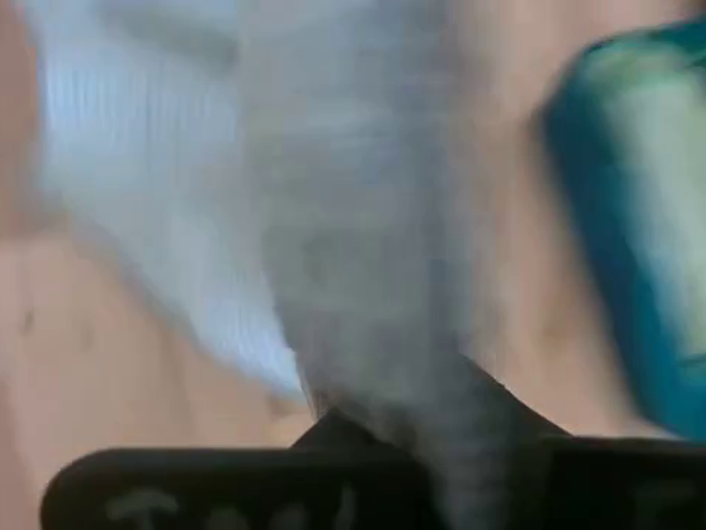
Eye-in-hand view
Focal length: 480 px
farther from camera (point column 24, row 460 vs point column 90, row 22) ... point column 90, row 22
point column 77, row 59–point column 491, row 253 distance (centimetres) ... 29.6
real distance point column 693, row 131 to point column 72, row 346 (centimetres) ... 37.6
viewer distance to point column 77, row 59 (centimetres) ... 30.4
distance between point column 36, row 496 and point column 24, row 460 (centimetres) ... 2.1
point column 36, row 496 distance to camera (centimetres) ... 26.4
